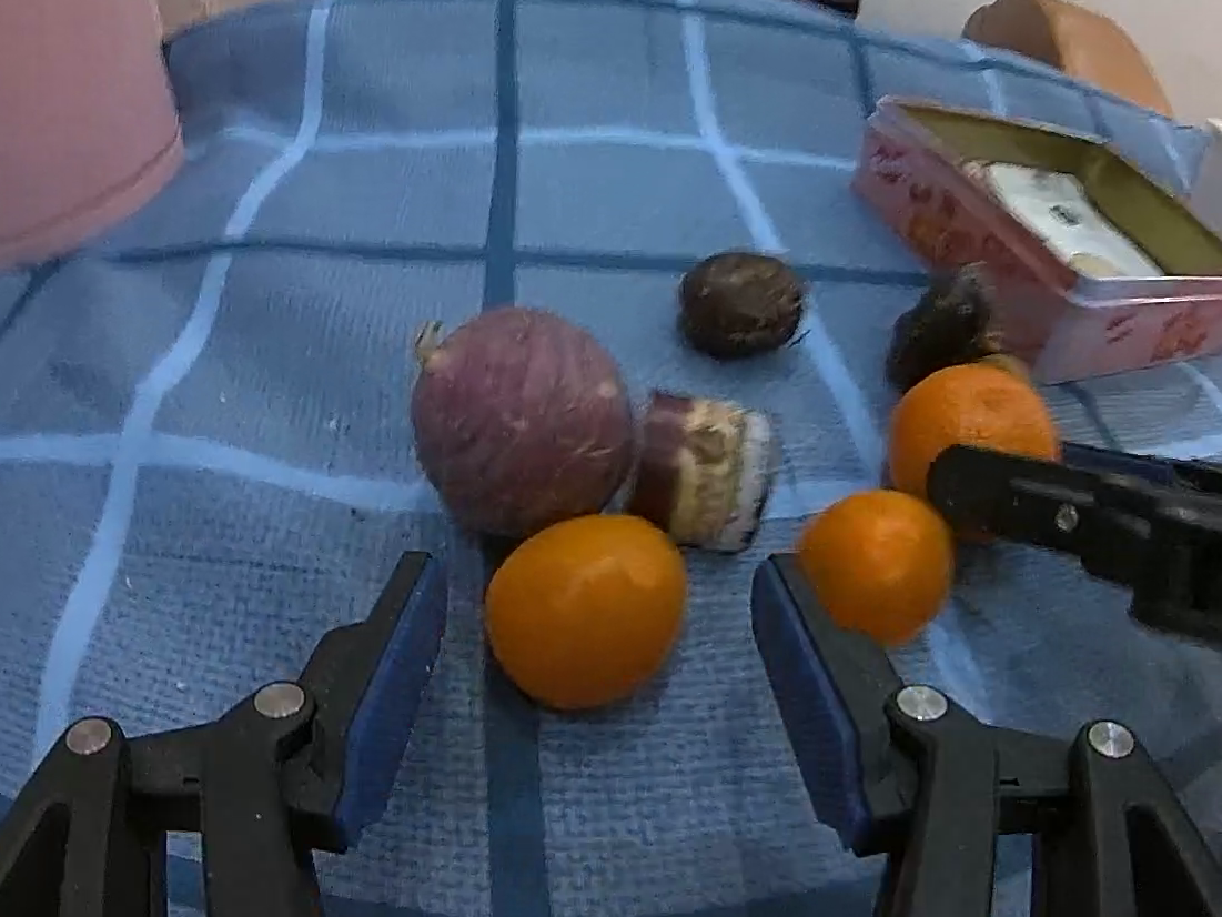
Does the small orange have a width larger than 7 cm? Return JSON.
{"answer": false}
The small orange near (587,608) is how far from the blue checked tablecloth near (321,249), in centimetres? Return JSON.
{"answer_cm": 17.7}
